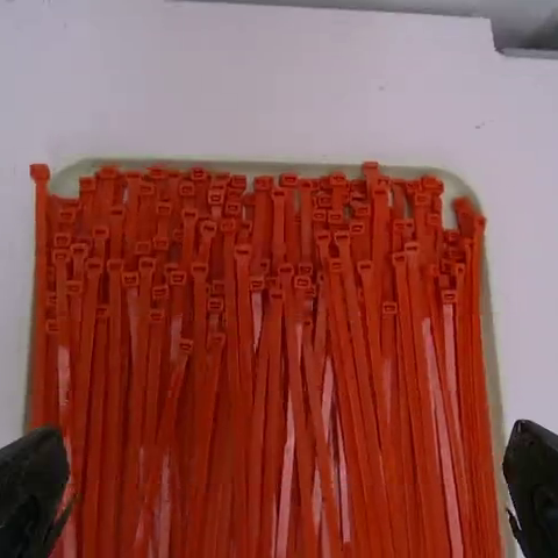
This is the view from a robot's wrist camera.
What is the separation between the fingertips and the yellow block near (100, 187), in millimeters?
not found
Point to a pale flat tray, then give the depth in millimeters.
(466, 190), 283 mm
